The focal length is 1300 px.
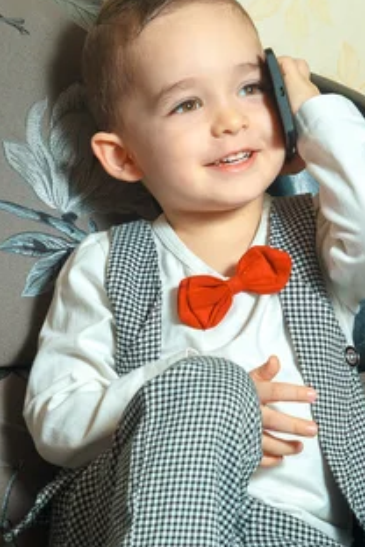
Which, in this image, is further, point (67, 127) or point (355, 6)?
point (355, 6)

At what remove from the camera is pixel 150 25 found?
133 cm

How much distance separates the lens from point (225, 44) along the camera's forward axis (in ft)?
4.34

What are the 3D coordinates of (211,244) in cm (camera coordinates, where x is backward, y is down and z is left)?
(-136, -3, -3)

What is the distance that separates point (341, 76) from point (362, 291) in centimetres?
56

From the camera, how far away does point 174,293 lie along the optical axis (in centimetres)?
133

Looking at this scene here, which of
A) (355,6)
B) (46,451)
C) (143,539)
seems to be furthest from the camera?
(355,6)

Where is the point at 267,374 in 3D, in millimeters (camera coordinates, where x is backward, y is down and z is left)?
(-1204, 93, -79)

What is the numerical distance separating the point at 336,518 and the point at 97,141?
18.0 inches

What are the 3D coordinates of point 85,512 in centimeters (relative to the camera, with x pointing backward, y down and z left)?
(-119, 22, 9)

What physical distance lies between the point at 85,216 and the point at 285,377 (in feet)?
0.92

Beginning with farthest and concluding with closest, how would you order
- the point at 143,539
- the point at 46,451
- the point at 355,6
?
1. the point at 355,6
2. the point at 46,451
3. the point at 143,539

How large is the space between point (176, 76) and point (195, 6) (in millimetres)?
87

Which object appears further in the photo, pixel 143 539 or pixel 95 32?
pixel 95 32

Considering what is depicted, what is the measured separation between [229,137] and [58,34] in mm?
249

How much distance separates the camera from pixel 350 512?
129 centimetres

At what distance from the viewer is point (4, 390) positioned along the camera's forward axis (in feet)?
4.37

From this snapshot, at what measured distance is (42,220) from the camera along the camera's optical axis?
1.37m

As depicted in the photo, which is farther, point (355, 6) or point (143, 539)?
point (355, 6)

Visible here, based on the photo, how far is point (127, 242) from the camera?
4.41ft

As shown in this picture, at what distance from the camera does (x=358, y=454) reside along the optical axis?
1239 millimetres

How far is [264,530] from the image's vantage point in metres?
1.19

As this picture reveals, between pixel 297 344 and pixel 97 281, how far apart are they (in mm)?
211
